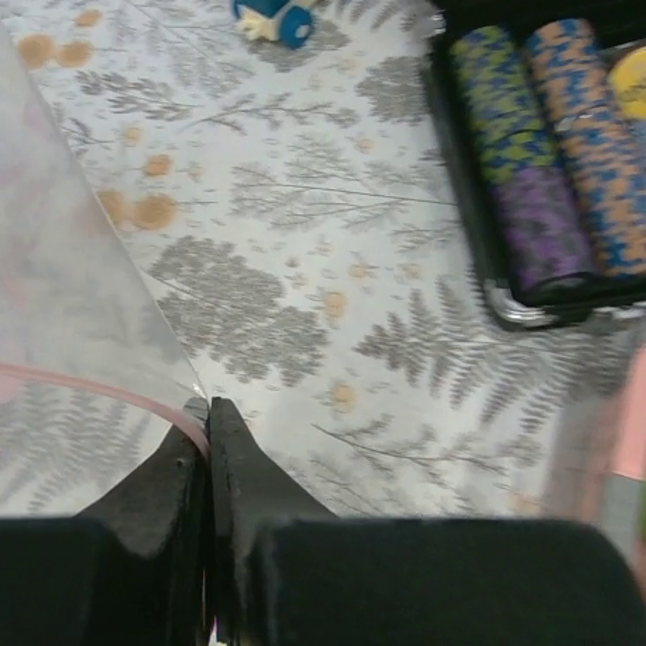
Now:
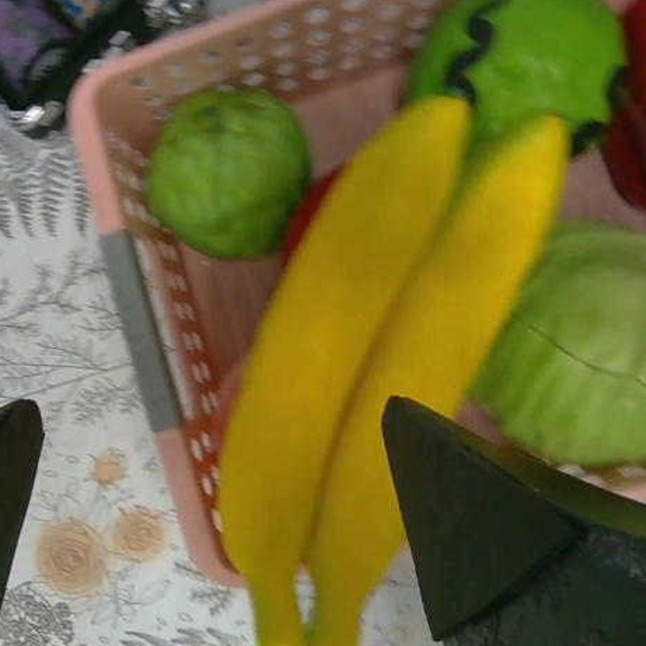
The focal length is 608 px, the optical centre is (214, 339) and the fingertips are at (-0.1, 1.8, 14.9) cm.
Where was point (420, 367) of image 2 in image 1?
out of view
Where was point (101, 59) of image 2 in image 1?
[617, 310]
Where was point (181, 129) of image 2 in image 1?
out of view
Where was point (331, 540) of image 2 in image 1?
out of view
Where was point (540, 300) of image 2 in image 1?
out of view
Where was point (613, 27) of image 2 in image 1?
out of view
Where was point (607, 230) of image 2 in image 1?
out of view
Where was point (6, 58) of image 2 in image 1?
[535, 259]
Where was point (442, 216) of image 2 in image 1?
out of view
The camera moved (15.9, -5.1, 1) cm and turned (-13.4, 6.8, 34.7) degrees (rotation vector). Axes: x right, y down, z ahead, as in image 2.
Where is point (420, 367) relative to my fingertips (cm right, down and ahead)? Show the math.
Match in image 1: out of view, so can't triangulate
Depth ≈ 19.1 cm
Right of the camera = (x - centre x) · depth / focal length = (420 - 214) · 19.1 / 608 = 6.5 cm
Down from the camera = (y - centre y) · depth / focal length = (367 - 339) · 19.1 / 608 = 0.9 cm
From the fingertips = (right, down, depth) - fingertips = (6.5, 0.9, 19.1) - (-0.1, 1.8, 14.9) = (6.6, -0.9, 4.2) cm
Between the fingers? no
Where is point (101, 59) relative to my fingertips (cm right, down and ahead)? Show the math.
Match in image 1: (617, 310)
Lens distortion: small
With the camera's turn undone = (617, 310) rotated by (13.4, -6.8, -34.7) degrees = (422, -34)
Disparity in x = 422 - 101 = 321 px
Pixels from centre = 422 - 214 = 208 px
Depth = (focal length · move right - pixels from centre · move ahead) / disparity = (608 · 15.9 - 208 · 1) / 321 = (9667.2 - 208) / 321 = 9459.2 / 321 = 29.5 cm
Right of the camera = (x - centre x) · depth / focal length = (101 - 214) · 29.5 / 608 = -5.5 cm
Down from the camera = (y - centre y) · depth / focal length = (59 - 339) · 29.5 / 608 = -13.6 cm
From the fingertips = (right, down, depth) - fingertips = (-5.5, -13.6, 29.5) - (-0.1, 1.8, 14.9) = (-5.4, -15.4, 14.6) cm
Between the fingers? no
